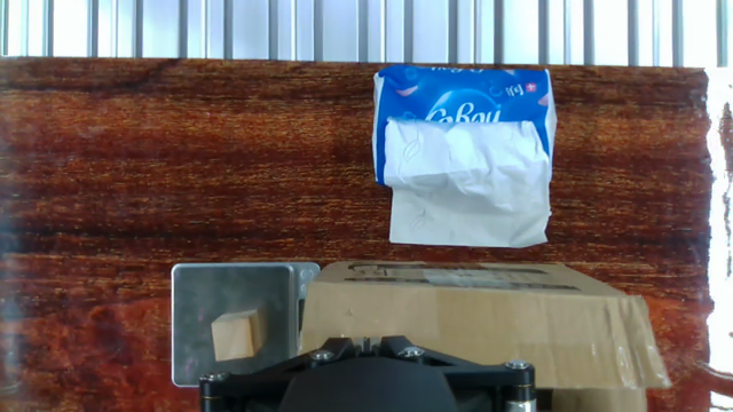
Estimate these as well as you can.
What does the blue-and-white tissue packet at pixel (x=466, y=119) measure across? The blue-and-white tissue packet at pixel (x=466, y=119) is roughly 13.9 cm across.
